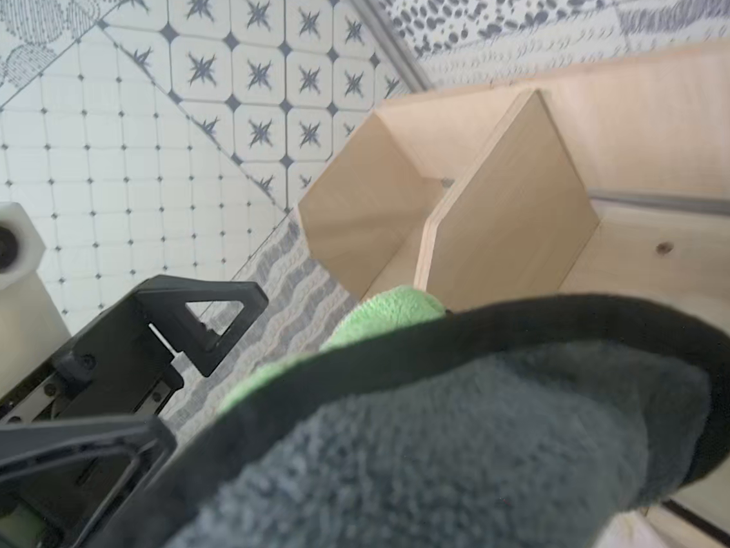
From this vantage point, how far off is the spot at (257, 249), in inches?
29.7
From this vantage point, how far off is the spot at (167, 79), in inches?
25.4
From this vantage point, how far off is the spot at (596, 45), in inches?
19.7
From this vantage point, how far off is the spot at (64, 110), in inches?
23.7
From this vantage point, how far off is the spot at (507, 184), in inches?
10.3
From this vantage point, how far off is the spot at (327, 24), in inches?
28.9
